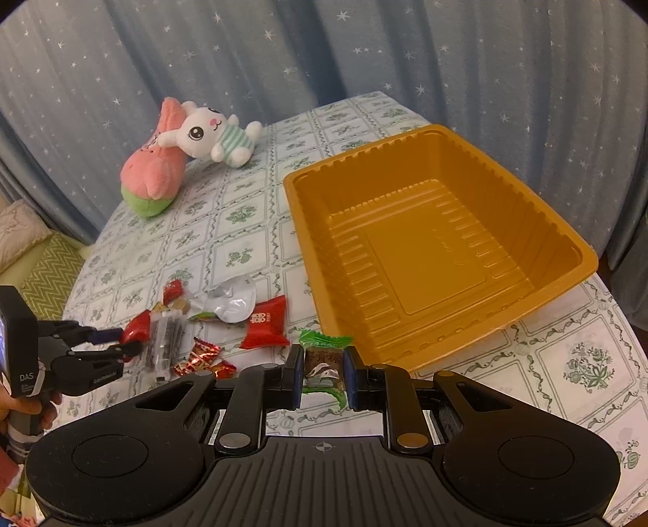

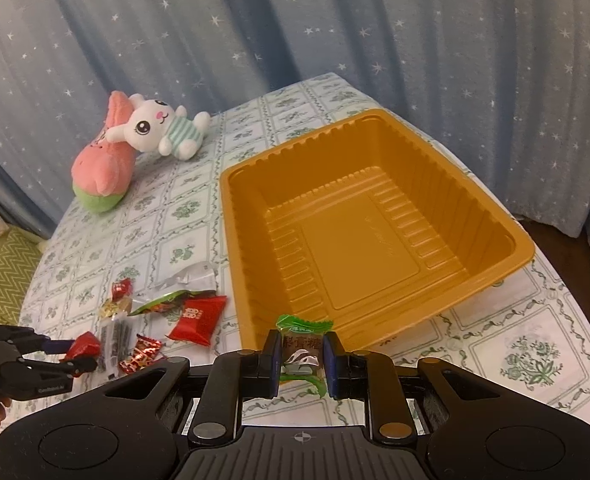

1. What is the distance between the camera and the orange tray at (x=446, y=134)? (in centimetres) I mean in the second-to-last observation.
31.5 cm
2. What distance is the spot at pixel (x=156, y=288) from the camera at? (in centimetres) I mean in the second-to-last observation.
40.4 cm
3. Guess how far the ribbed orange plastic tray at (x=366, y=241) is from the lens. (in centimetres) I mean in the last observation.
31.5 cm
